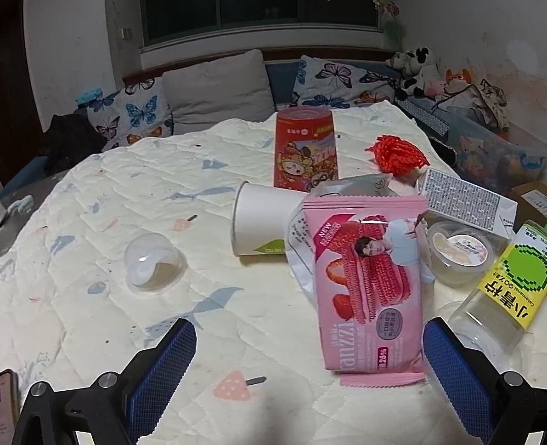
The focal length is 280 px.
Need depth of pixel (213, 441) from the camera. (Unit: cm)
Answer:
About 14.0 centimeters
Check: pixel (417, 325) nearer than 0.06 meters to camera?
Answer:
No
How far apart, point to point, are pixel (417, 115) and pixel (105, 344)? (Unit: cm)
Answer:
About 161.1 centimeters
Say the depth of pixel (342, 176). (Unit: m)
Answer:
About 0.388 meters
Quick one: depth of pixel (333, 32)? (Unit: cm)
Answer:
About 191.9 centimeters
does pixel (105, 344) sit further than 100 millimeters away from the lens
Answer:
Yes
